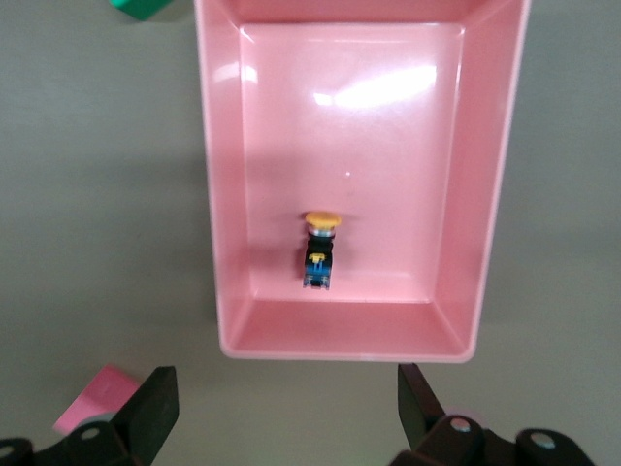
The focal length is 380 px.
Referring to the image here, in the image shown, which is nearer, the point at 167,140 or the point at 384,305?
the point at 167,140

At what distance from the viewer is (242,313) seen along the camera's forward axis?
419 millimetres

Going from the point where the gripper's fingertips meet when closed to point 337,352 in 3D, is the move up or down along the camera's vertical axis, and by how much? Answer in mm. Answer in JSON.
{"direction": "down", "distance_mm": 56}

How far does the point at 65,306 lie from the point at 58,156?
18.7cm

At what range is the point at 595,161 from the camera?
1.279ft

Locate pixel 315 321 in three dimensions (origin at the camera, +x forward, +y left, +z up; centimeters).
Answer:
(41.4, -0.3, -9.6)

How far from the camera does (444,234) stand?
40.8cm

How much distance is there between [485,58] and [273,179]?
0.755 feet

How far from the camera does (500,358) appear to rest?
46.8cm

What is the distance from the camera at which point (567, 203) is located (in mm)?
405

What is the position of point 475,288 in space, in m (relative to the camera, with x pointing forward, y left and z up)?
(0.342, -0.149, -0.050)

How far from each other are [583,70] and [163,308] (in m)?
0.52

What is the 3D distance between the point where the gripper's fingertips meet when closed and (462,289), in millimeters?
258

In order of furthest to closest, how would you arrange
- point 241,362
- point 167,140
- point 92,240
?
point 241,362, point 92,240, point 167,140

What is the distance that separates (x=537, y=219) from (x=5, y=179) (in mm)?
594

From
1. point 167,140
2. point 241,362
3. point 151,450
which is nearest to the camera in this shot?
point 151,450

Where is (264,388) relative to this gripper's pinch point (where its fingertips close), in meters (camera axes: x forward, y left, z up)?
(0.330, 0.053, -0.144)

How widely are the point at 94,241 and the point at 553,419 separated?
62.5 centimetres

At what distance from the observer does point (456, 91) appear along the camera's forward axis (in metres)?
0.37

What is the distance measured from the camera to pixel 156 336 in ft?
1.56

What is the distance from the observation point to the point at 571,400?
1.585ft

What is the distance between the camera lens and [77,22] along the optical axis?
1.200 feet

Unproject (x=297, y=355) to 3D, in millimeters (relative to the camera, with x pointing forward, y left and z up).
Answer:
(367, 15, -119)

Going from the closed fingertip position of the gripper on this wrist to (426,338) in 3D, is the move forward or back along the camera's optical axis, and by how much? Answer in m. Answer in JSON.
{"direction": "forward", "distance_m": 0.225}

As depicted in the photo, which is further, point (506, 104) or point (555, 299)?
point (555, 299)

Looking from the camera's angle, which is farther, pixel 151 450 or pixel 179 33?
pixel 179 33

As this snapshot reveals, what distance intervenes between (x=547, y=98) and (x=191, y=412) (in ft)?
1.87
